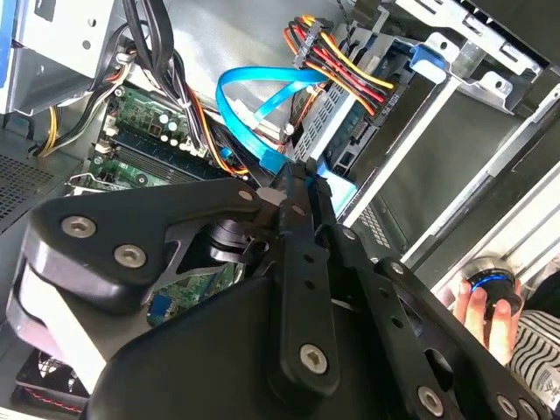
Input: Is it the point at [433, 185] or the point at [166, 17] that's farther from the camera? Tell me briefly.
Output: The point at [433, 185] sits farther back.
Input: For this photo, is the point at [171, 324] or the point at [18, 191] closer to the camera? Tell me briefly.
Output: The point at [171, 324] is closer to the camera.
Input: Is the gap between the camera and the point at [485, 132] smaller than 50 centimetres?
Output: yep
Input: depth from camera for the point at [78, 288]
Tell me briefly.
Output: Around 6.5 centimetres.
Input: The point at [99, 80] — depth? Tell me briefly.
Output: Depth: 23.5 centimetres.
